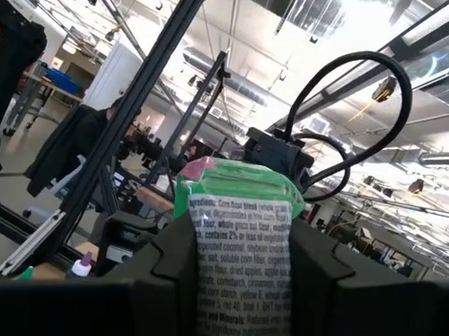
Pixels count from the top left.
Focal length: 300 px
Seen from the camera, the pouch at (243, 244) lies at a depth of 84 mm.
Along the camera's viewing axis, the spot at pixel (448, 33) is 1591 mm out.
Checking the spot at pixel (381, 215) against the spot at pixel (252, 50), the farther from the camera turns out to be the spot at pixel (381, 215).
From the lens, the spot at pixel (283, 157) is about 262 mm away.
